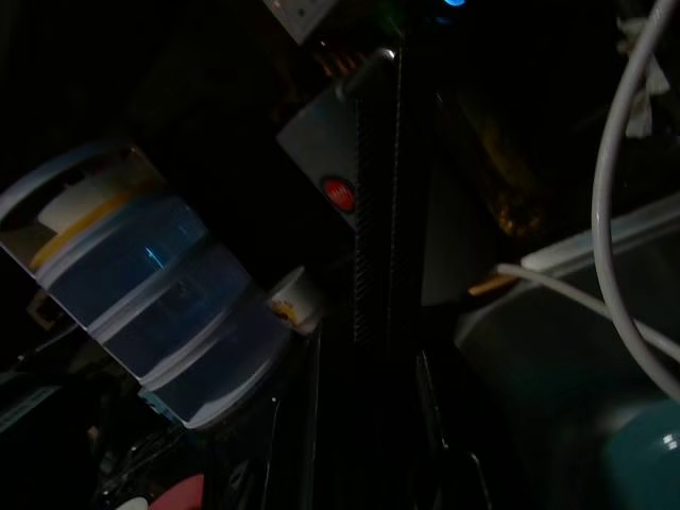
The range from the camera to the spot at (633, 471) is 36.8 centimeters.
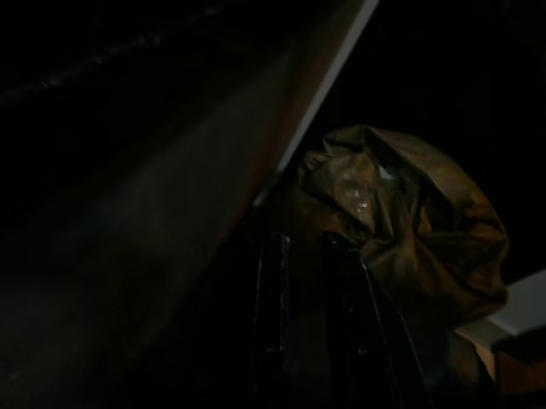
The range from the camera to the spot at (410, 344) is 6.7 centimeters.
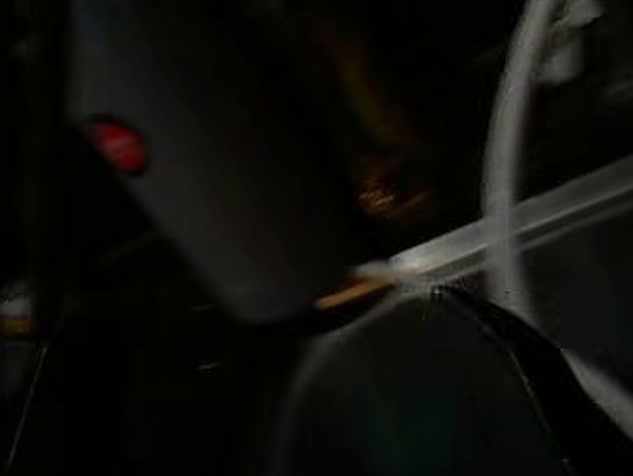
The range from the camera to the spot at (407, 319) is 45.1 centimeters.
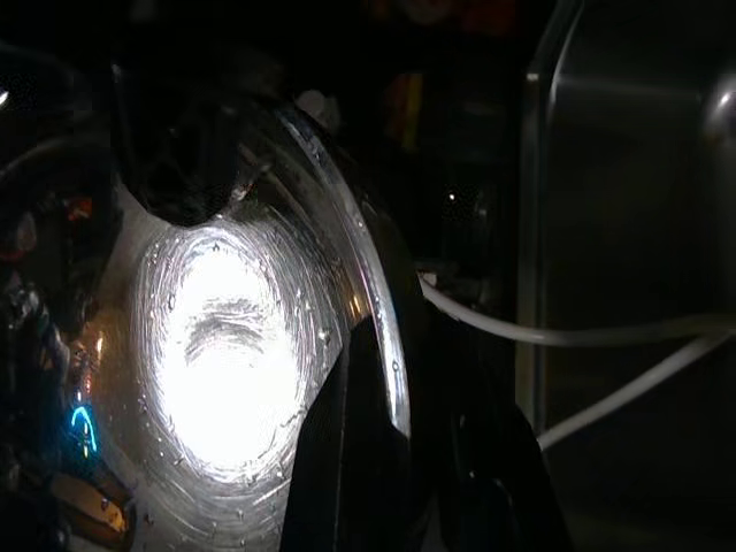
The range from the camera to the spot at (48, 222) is 15.1 centimeters.
